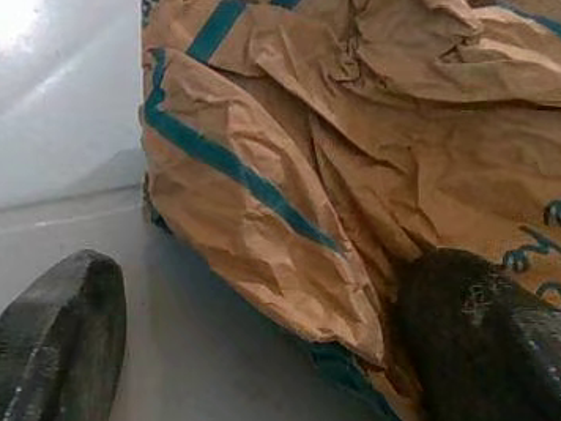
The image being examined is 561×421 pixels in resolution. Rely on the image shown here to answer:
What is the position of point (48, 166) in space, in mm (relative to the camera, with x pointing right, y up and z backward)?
(-44, 8, -117)

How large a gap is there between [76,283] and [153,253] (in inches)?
1.44

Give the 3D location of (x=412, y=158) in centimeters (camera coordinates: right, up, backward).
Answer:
(2.2, 0.9, -11.1)

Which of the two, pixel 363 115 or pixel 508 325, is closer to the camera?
pixel 508 325

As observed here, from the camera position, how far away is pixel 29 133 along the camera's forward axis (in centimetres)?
11.9

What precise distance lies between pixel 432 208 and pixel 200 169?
0.129ft

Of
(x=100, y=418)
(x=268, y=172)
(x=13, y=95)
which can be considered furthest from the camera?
(x=13, y=95)

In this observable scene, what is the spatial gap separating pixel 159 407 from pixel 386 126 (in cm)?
5.9

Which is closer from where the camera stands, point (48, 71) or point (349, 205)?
point (349, 205)

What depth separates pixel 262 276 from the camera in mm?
93

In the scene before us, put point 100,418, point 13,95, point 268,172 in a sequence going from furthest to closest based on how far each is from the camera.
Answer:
point 13,95
point 268,172
point 100,418

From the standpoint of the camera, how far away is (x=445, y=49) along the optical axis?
110 mm

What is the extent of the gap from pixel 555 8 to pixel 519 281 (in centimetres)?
5.8

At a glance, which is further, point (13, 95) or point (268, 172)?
point (13, 95)

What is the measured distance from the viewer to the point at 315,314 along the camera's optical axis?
9.3cm

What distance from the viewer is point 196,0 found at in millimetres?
105

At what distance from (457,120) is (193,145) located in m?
0.046

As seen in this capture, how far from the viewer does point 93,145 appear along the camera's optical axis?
4.83 inches

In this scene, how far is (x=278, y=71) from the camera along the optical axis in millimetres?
110

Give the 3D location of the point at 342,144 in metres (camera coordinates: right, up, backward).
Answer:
(0.010, 0.011, -0.109)

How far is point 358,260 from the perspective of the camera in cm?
9.7

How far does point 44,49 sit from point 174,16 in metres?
0.046

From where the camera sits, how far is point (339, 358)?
0.096m
